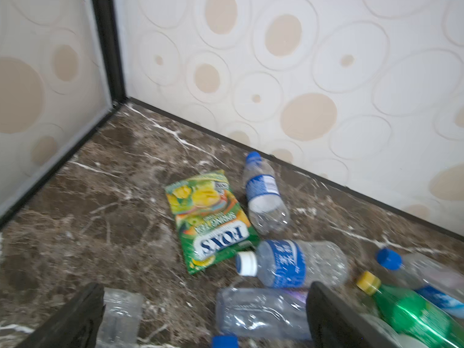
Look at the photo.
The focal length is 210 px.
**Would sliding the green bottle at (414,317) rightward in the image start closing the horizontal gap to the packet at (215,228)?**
no

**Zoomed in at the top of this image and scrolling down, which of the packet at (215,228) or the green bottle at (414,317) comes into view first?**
the packet

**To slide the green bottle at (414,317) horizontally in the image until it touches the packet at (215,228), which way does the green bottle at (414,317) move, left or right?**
left

